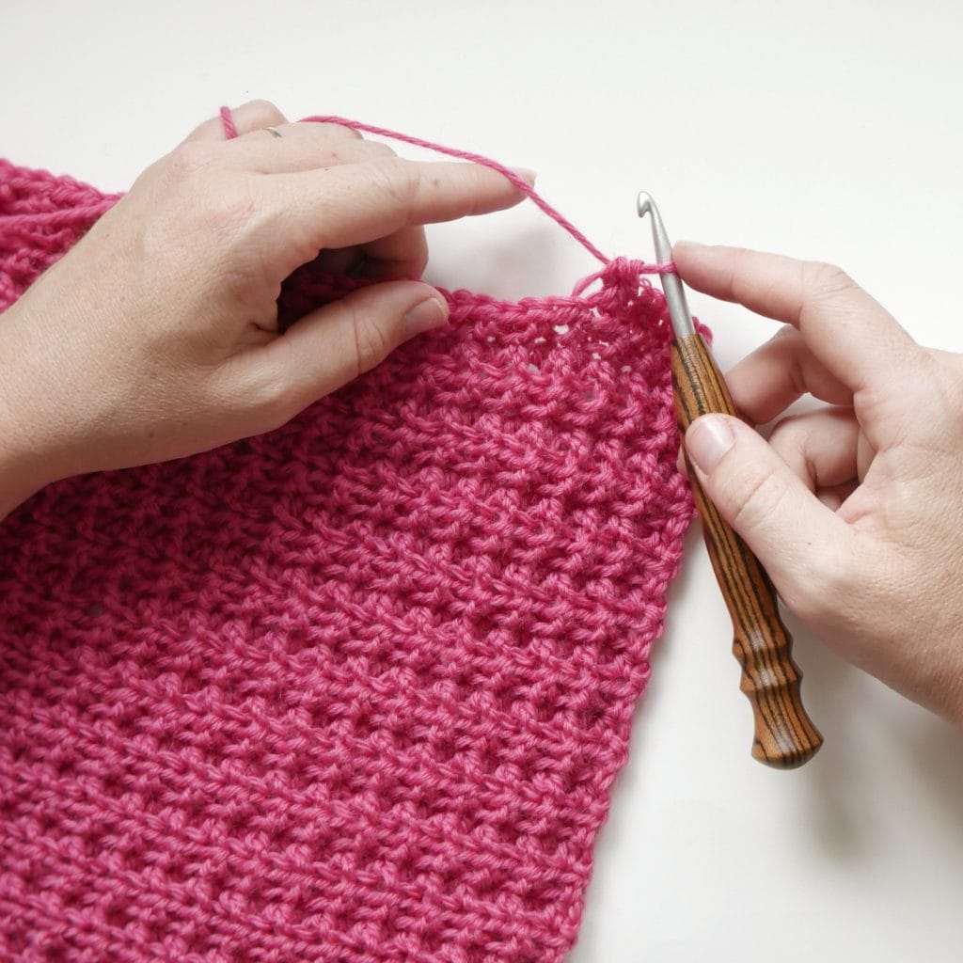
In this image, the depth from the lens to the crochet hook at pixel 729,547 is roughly 37.2 cm.
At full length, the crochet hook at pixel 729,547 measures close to 16.0 cm.
